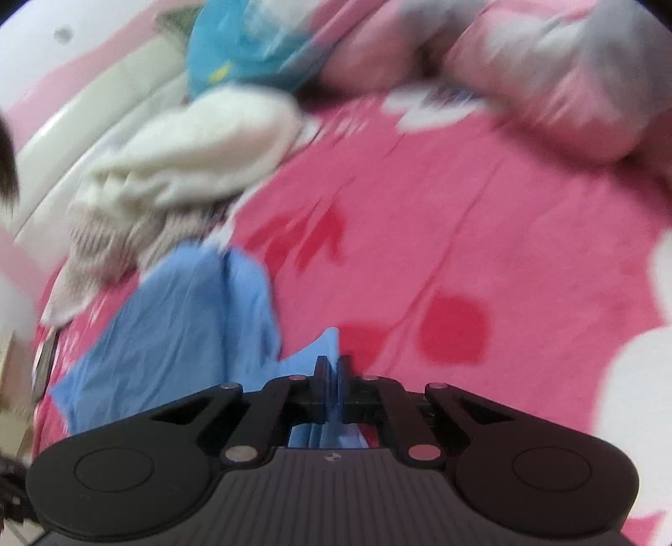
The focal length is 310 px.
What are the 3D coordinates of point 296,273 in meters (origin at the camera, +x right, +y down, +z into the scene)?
(-0.030, -0.011, 0.254)

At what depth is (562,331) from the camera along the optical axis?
13.6 centimetres

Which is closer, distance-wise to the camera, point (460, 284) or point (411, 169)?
point (460, 284)

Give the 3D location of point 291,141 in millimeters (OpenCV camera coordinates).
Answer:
(-57, -197, 396)

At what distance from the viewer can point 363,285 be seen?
216mm

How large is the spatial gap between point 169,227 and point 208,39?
44.4 centimetres

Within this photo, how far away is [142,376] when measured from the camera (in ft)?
0.81

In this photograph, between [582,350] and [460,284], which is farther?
[460,284]

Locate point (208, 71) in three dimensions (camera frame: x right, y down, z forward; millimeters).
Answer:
(-248, -425, 481)

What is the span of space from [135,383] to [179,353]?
6.6 centimetres

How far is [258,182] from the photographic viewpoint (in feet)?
1.30

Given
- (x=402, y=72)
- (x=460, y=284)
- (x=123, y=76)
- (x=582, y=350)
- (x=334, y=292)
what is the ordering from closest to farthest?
(x=582, y=350) < (x=460, y=284) < (x=334, y=292) < (x=402, y=72) < (x=123, y=76)

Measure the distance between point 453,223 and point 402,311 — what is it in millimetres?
80

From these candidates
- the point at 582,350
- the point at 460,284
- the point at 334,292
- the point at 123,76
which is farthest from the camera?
the point at 123,76

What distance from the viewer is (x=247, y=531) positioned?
0.04 m

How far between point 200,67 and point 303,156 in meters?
0.37

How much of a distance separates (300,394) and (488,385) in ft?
0.33

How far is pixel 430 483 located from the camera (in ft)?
0.16

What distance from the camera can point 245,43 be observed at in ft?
1.41

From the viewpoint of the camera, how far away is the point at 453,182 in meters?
0.24

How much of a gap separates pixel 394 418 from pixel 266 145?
38.1 cm

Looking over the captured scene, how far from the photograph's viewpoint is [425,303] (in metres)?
0.19

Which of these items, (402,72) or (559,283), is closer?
(559,283)
